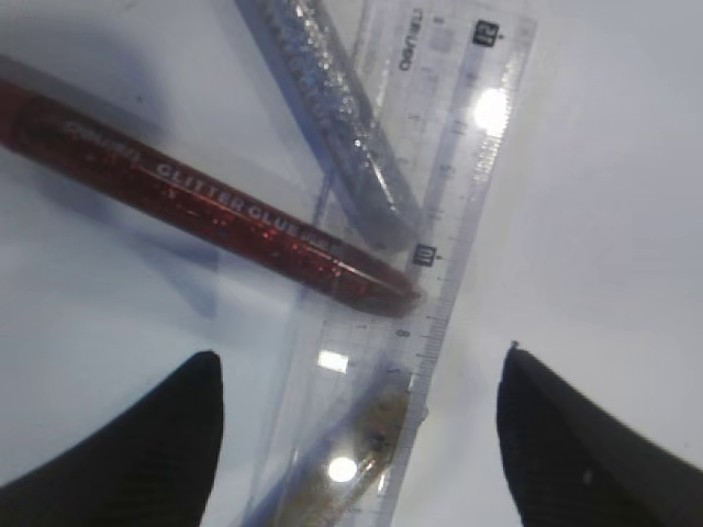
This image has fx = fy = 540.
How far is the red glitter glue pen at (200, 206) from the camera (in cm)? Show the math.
True span ≈ 1.3 cm
Endpoints: (189, 231), (214, 179)
Apparent span = √((214 - 189)² + (231 - 179)²) = 58 px
Depth = focal length · true span / apparent span = 540 · 1.3 / 58 = 12.1 cm
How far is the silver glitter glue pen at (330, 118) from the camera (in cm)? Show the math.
True span ≈ 1.7 cm
Endpoints: (304, 132), (368, 100)
Apparent span = √((368 - 304)² + (132 - 100)²) = 72 px
Depth = focal length · true span / apparent span = 540 · 1.7 / 72 = 12.8 cm
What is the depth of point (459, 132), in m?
0.13
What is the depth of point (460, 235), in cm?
13.8
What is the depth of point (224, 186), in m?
0.12
